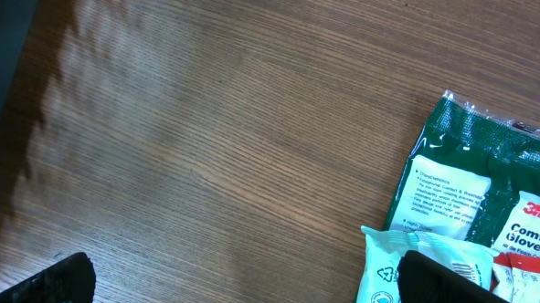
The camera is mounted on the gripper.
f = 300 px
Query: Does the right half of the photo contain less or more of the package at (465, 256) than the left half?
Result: More.
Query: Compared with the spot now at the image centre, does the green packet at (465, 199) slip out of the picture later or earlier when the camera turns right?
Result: Later.
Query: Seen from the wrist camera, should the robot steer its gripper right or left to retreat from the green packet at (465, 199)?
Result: Left.
